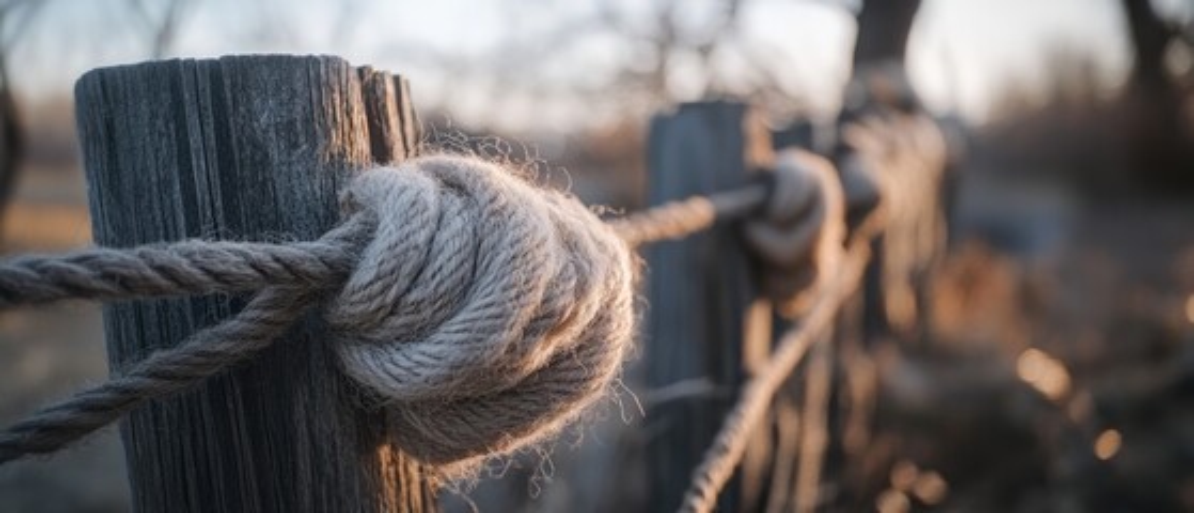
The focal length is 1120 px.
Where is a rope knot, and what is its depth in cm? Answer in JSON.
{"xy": [479, 306], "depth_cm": 38.7}
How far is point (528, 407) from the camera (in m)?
0.419
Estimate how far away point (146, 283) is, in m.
0.348
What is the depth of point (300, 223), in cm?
40.7
